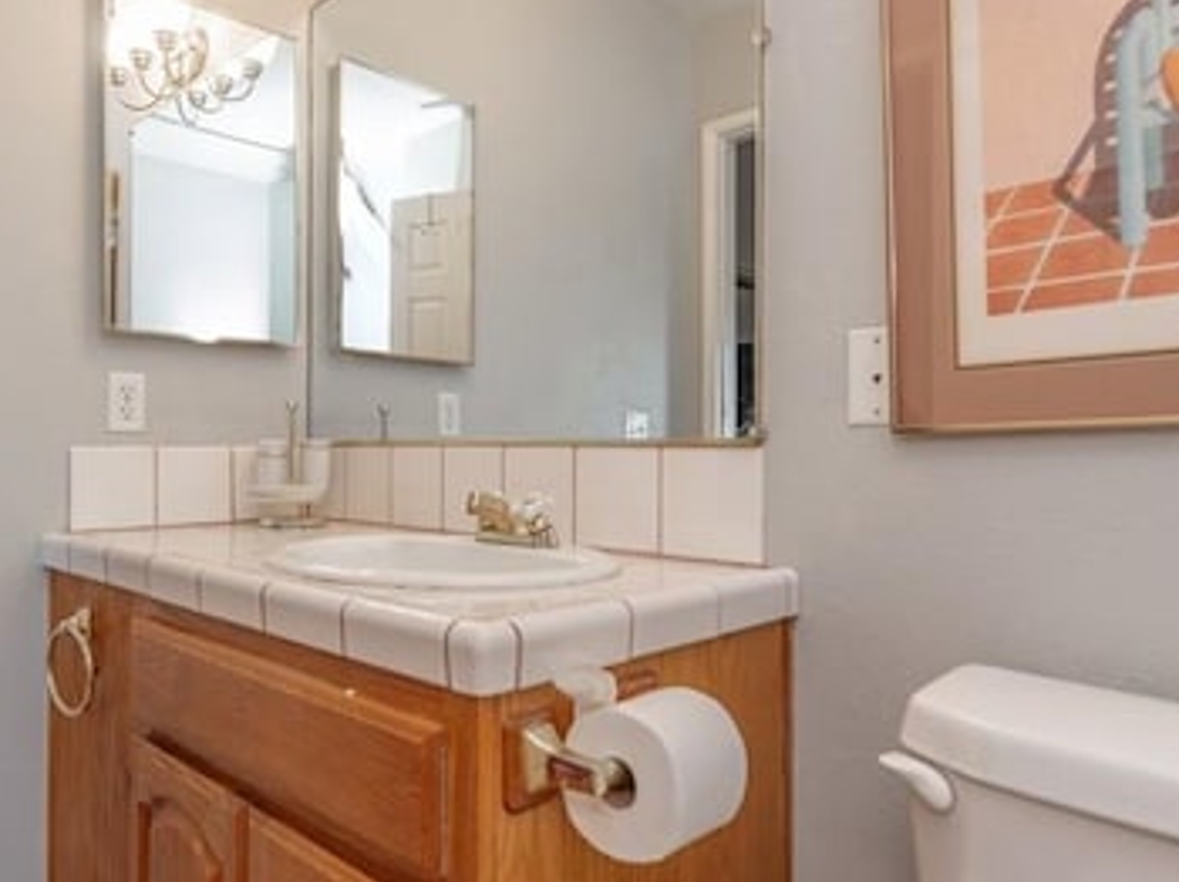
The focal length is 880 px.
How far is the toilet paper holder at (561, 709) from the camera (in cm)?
74.4
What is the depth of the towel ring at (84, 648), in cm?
135.9
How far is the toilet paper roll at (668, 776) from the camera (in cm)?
69.3
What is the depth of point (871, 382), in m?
0.98
